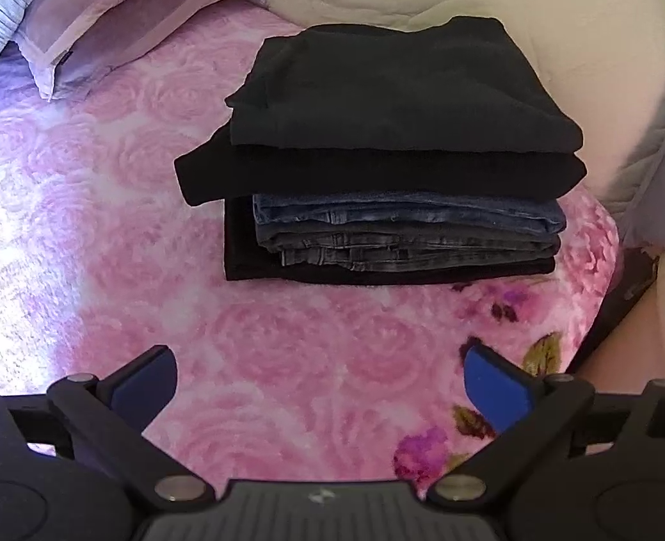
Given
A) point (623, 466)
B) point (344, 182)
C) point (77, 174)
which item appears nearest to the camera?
point (623, 466)

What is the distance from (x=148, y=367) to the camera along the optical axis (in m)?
0.116

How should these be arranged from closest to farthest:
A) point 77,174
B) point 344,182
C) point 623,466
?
1. point 623,466
2. point 344,182
3. point 77,174

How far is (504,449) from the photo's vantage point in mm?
73

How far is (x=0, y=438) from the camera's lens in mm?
66

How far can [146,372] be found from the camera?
0.375 feet

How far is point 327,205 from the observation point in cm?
42.7

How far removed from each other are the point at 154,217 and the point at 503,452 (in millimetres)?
507

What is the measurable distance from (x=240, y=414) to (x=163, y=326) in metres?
0.117

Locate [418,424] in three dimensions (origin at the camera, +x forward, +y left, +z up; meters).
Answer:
(0.423, -0.080, -0.144)

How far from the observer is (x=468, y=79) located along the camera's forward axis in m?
0.440

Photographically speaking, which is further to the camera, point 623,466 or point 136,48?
point 136,48

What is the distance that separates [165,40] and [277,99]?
448 millimetres

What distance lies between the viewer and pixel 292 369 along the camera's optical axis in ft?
1.438

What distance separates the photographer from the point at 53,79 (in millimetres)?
570

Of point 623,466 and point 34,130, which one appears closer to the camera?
point 623,466

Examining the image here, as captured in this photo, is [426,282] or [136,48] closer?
[426,282]

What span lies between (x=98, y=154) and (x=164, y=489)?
1.976 ft

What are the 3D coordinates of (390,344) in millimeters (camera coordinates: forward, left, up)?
(463, -57, -72)

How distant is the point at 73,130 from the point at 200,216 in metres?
0.264

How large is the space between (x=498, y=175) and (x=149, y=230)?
36.8 centimetres

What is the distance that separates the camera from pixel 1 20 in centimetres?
50.0

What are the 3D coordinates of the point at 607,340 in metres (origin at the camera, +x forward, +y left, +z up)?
(0.695, -0.457, -0.122)
